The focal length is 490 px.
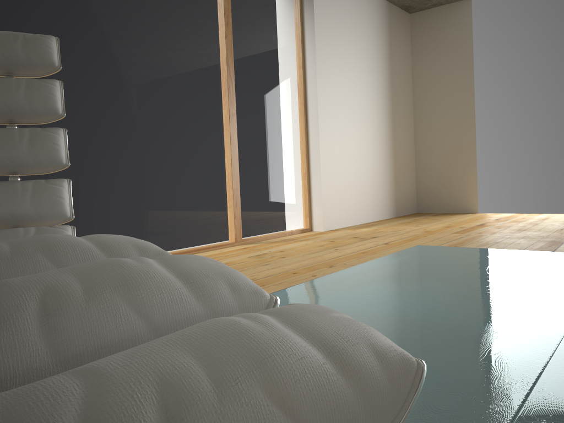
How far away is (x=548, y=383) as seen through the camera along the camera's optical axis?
1.10 meters

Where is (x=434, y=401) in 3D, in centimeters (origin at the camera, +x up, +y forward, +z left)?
(-44, 104, -33)

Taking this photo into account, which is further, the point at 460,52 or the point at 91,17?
the point at 460,52

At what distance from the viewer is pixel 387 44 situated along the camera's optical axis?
5.50m

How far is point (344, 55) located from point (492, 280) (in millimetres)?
3152

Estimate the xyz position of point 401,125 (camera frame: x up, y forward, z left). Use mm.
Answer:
(837, 5756, -1406)

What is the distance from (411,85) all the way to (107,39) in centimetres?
407

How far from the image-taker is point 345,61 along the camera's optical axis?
478 centimetres

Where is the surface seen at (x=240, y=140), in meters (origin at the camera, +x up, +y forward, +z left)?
(0.44, 3.81, 0.32)

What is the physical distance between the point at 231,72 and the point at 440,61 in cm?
315

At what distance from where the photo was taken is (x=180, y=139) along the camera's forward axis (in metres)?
3.34

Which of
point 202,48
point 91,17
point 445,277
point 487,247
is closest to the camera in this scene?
point 445,277

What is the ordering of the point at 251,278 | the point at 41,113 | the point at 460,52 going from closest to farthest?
1. the point at 41,113
2. the point at 251,278
3. the point at 460,52

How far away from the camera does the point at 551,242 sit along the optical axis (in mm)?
3180

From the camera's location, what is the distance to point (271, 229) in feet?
13.4

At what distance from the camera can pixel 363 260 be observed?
112 inches

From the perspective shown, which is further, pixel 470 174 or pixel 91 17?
pixel 470 174

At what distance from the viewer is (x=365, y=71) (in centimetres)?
509

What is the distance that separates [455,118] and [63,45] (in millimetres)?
4436

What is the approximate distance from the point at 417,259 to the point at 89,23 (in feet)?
7.62

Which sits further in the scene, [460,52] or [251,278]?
[460,52]

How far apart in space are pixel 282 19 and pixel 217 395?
14.2 feet

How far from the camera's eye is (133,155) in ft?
9.99
